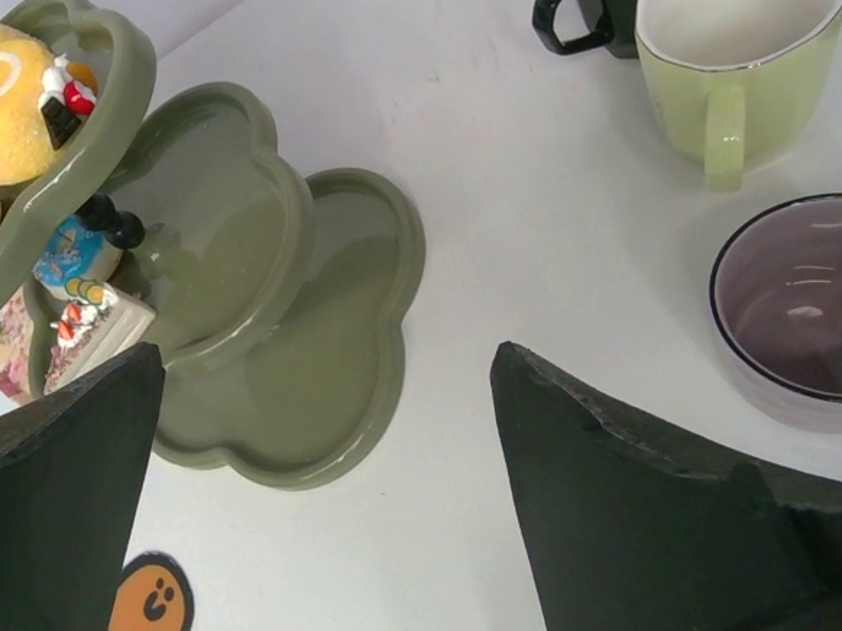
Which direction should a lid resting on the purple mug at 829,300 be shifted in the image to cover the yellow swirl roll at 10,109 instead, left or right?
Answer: left
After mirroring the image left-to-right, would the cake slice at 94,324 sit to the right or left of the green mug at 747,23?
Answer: right
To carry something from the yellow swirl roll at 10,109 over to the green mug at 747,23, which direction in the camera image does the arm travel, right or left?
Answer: right
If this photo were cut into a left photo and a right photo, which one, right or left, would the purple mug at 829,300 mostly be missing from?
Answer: left
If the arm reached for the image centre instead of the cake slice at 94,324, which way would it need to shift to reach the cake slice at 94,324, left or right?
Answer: left
